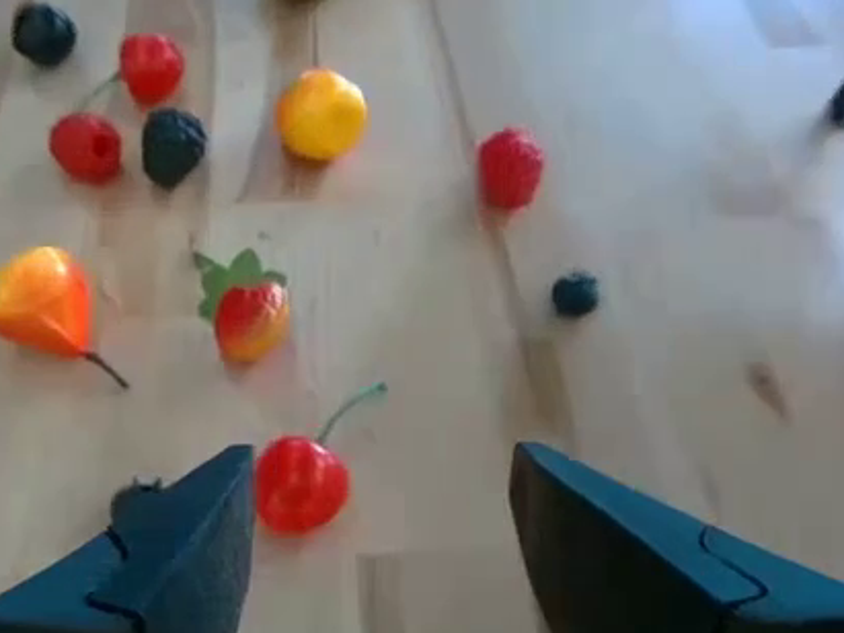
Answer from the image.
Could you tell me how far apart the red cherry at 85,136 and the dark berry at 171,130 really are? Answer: 0.031 meters
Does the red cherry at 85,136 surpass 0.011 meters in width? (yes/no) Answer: Yes
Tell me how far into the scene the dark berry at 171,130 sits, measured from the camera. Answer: 0.235 meters
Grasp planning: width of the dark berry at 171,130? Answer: 0.021 meters
